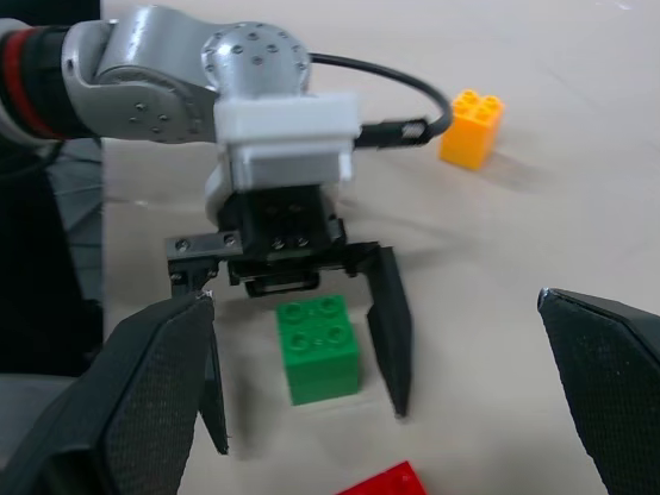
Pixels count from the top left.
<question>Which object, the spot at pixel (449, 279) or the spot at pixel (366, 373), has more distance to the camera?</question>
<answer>The spot at pixel (449, 279).</answer>
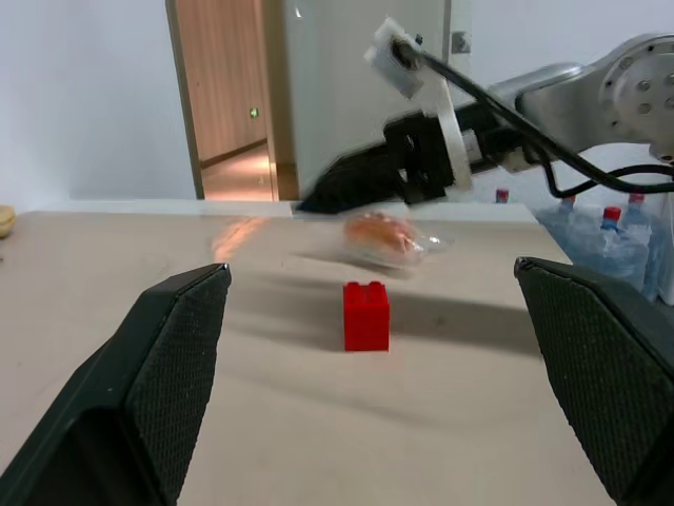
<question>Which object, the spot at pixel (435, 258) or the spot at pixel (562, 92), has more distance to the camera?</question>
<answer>The spot at pixel (435, 258).</answer>
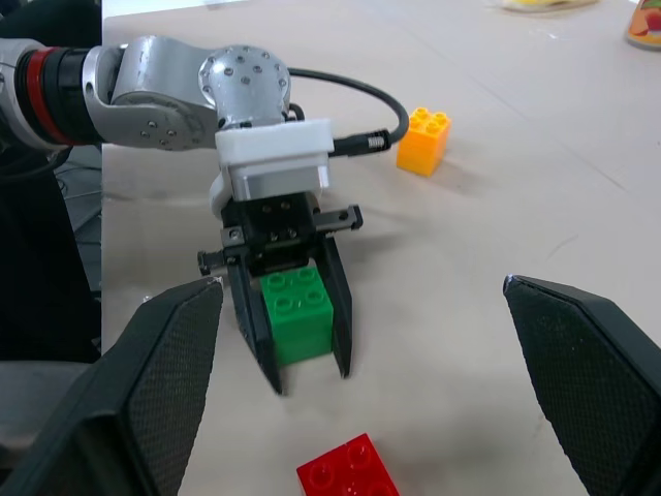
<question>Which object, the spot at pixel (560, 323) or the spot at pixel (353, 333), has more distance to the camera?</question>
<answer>The spot at pixel (353, 333).</answer>
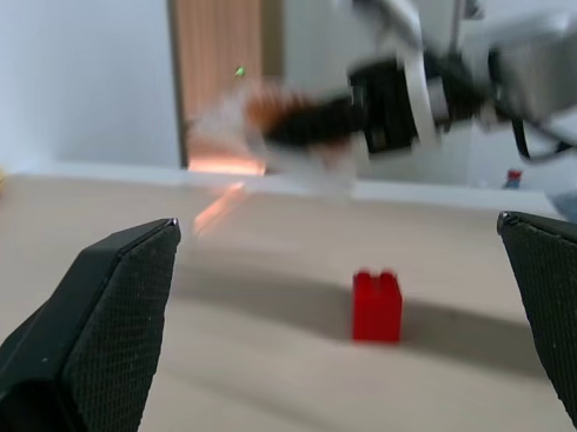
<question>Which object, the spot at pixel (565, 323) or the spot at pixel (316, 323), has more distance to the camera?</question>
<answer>The spot at pixel (316, 323).</answer>
